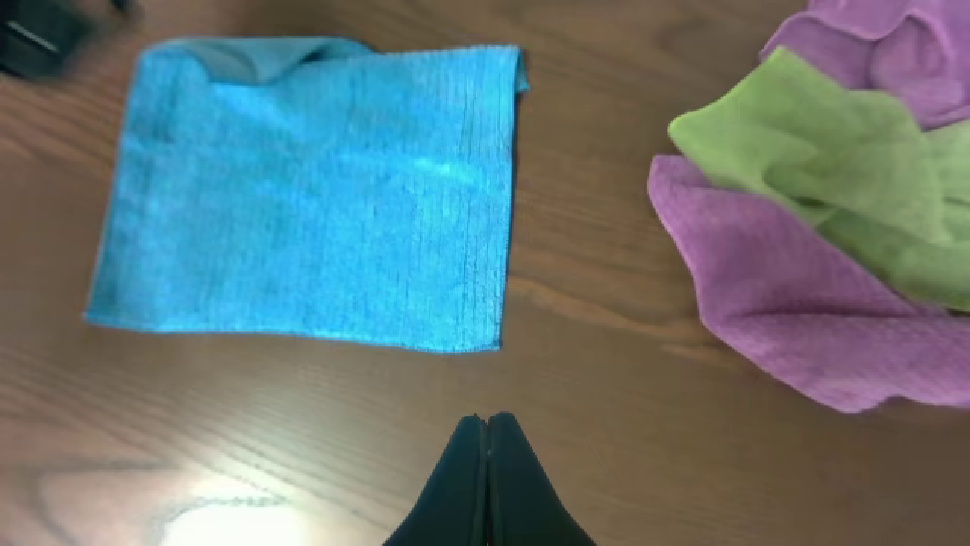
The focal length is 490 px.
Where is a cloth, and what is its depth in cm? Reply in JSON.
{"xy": [311, 191], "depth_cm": 38.5}
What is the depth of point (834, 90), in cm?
36.1
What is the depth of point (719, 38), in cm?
41.9
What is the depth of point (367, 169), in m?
0.389
